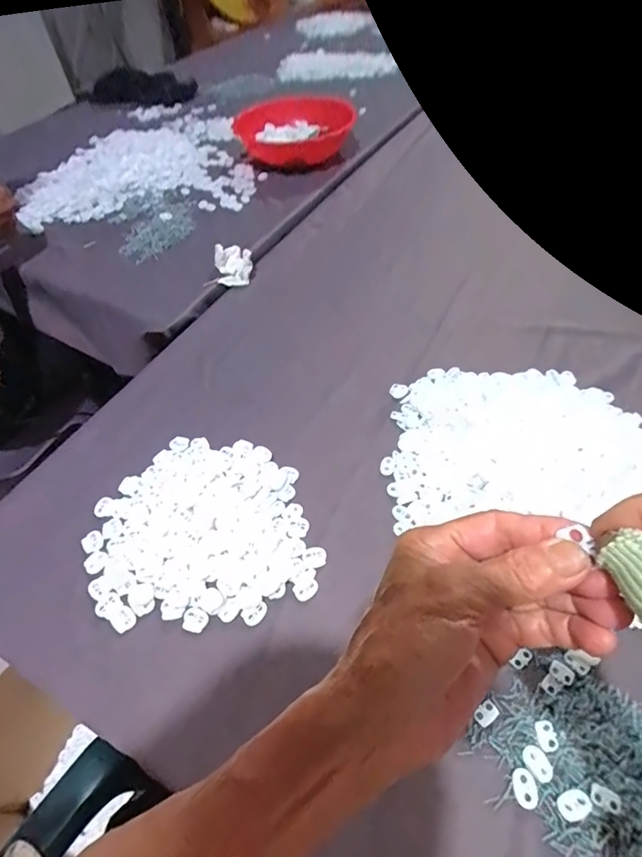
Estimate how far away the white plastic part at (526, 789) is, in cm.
32.9
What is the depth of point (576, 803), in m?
0.318
